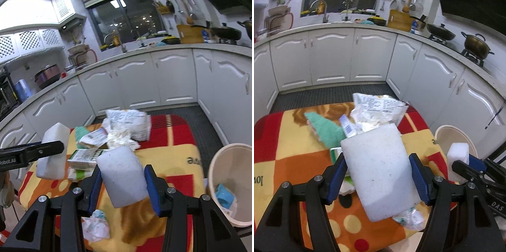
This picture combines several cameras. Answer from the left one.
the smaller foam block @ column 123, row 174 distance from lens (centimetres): 9.7
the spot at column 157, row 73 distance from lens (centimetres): 118.9
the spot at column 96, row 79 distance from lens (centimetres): 135.2
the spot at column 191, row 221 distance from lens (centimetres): 12.1
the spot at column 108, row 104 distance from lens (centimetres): 155.5
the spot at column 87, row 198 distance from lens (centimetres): 6.4
